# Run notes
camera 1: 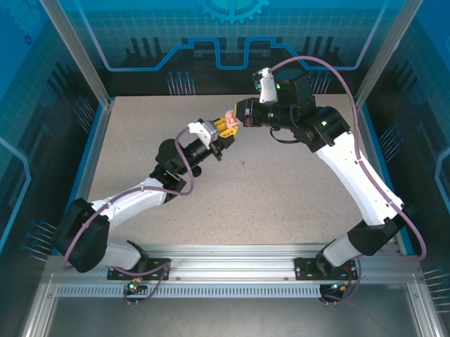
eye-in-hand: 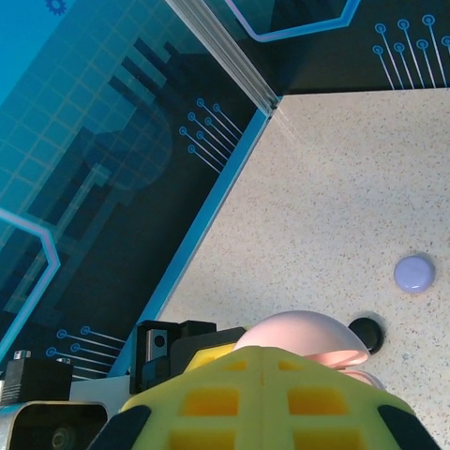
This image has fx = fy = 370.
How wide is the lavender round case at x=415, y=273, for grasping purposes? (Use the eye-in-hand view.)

4.8 cm

